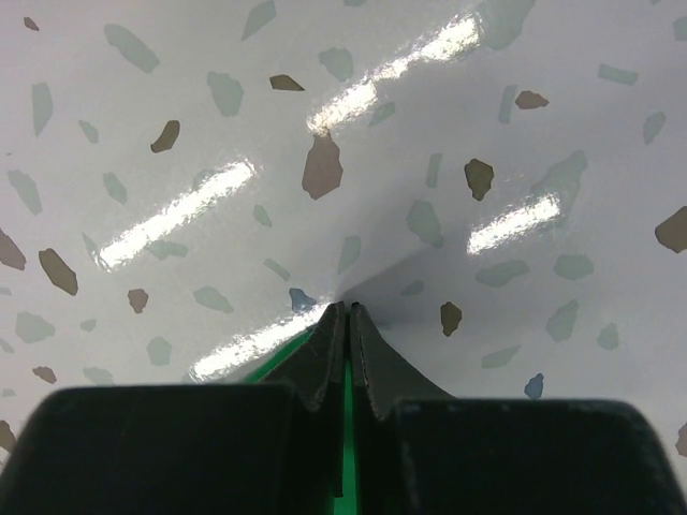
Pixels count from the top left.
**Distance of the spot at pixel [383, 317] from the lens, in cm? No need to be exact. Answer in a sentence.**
It's roughly 15 cm from the lens.

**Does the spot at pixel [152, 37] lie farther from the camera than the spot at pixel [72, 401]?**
Yes.

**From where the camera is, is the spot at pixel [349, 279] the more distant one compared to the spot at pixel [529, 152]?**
Yes.

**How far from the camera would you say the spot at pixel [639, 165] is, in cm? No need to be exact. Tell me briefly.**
Somewhere near 12 cm.

